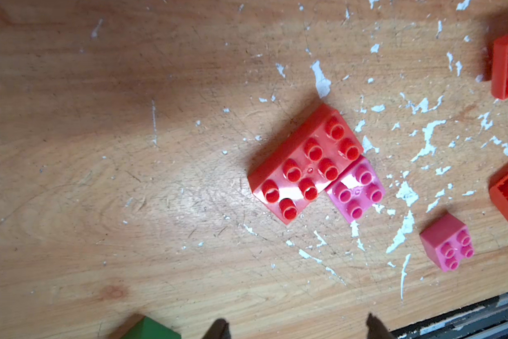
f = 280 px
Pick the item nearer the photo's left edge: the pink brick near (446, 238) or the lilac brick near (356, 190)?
the lilac brick
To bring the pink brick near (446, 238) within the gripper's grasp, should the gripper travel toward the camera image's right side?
yes
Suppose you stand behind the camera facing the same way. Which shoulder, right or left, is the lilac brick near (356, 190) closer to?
right
